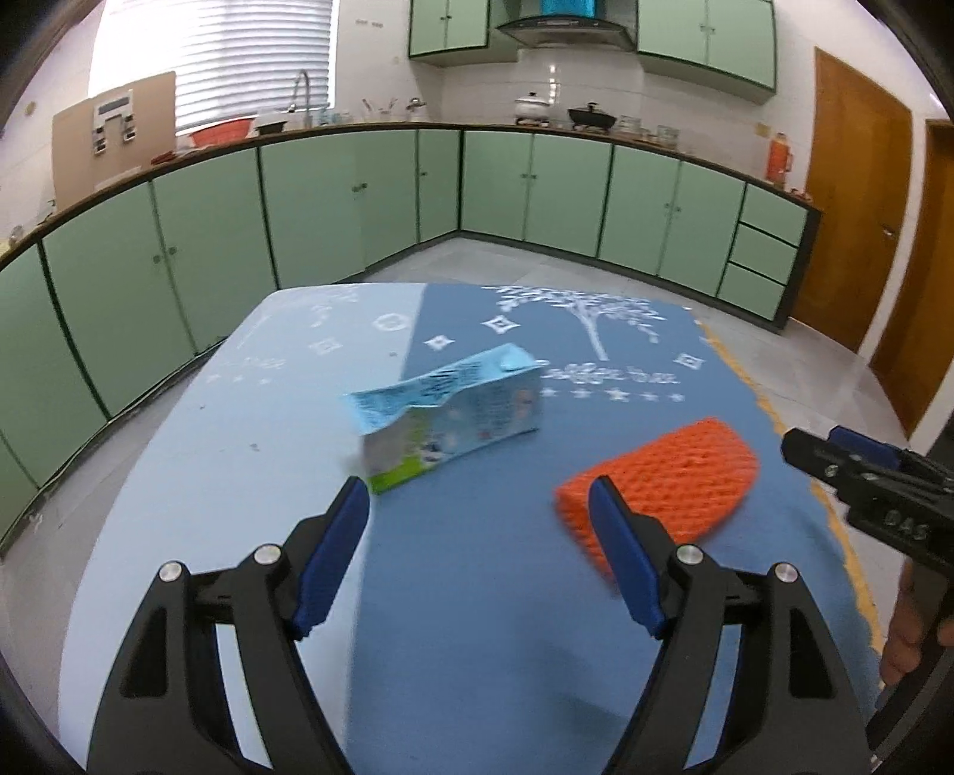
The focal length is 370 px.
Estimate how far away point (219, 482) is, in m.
0.183
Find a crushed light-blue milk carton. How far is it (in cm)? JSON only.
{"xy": [448, 418], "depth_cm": 20.1}
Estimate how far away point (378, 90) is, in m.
1.667
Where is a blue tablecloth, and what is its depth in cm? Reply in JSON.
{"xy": [477, 626], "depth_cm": 13.7}
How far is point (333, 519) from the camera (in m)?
0.083
